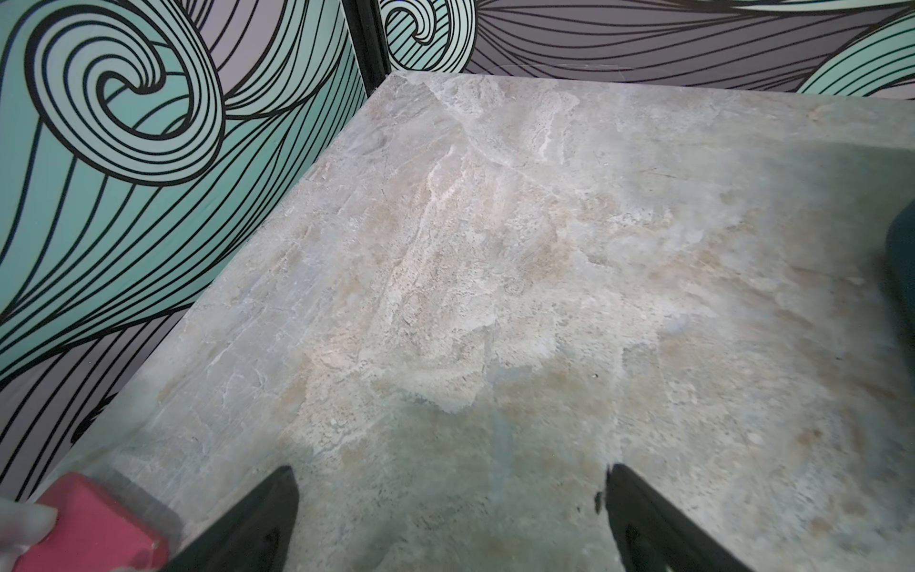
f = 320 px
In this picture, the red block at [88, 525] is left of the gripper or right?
Left.
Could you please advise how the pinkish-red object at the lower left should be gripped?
Gently, by its opposite sides
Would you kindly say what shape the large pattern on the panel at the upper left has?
A spiral swirl
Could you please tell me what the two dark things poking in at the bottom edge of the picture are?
The gripper's fingers
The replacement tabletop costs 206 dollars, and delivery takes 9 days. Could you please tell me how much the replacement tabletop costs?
The replacement tabletop costs 206 dollars.
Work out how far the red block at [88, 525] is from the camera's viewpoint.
13.7 centimeters.
